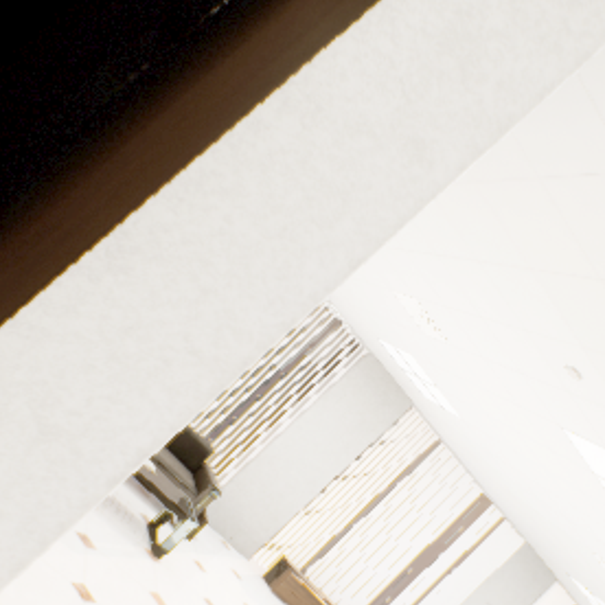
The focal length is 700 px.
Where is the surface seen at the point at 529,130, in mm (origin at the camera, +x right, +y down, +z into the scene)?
(794, -582, 2459)

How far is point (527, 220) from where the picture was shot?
115 inches

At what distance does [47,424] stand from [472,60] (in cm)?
107

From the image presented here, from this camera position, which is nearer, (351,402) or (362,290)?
(362,290)

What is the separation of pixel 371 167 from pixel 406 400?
811cm

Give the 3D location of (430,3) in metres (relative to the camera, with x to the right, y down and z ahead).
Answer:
(0.25, -0.56, 1.39)

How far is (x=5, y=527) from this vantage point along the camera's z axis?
1.30m

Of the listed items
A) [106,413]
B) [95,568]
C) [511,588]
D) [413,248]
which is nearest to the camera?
[106,413]

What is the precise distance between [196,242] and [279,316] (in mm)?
211

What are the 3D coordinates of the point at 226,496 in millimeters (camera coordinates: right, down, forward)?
(-936, 2490, 8752)

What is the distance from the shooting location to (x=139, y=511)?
6.74 meters

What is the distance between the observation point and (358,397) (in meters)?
9.05

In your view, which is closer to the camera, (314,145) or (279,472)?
(314,145)

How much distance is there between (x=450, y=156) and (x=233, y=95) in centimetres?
75

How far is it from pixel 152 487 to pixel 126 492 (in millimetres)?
1070

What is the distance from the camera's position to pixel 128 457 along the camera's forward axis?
1345 millimetres

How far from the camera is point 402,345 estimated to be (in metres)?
7.02

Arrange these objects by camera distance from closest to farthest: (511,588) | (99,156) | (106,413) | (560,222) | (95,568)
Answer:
(99,156), (106,413), (560,222), (95,568), (511,588)

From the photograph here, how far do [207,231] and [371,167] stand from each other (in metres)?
0.34

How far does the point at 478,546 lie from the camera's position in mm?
10425

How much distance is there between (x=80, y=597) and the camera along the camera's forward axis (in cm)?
429

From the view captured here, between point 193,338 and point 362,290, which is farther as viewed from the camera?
point 362,290

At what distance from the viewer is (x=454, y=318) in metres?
4.82
